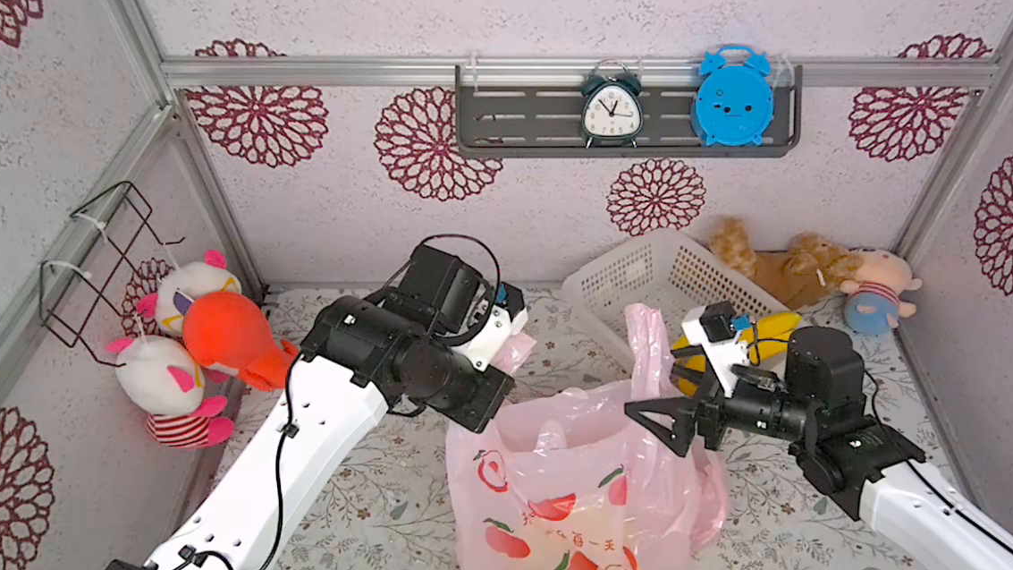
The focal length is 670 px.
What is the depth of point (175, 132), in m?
0.976
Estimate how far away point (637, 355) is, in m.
0.712
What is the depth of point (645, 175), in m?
1.117
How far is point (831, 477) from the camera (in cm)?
59.2
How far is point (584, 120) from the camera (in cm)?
91.7
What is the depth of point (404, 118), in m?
1.025
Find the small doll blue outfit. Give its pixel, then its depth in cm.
(873, 305), 112.3 cm
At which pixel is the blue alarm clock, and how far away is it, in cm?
(734, 97), 91.5 cm
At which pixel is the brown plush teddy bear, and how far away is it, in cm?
(814, 267), 109.3 cm
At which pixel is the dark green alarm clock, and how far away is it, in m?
(612, 112), 0.918 m
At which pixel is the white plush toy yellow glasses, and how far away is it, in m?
(189, 281), 0.972 m
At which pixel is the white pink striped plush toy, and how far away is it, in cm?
(157, 375), 83.9 cm
